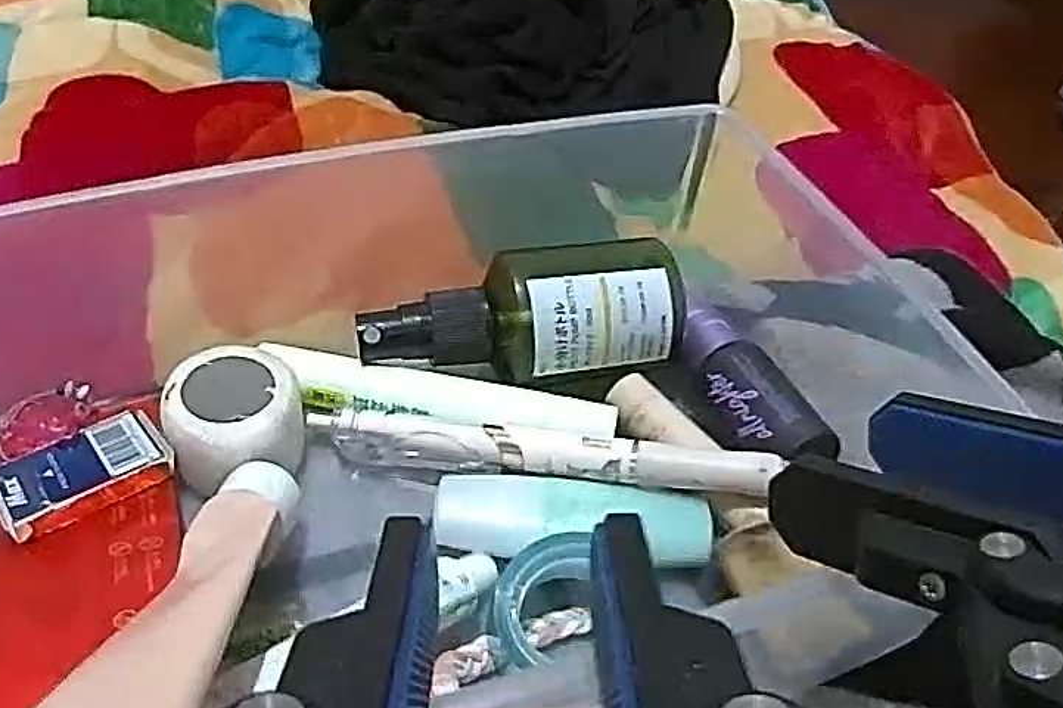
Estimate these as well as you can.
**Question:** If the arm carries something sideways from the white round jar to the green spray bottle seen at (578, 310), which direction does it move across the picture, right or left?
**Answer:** right

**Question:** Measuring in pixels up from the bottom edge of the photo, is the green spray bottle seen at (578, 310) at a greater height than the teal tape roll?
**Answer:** yes

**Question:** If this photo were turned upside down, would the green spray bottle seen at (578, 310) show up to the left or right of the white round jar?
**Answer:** left

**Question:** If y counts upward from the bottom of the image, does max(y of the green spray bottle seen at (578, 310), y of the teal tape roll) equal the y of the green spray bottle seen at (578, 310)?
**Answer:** yes

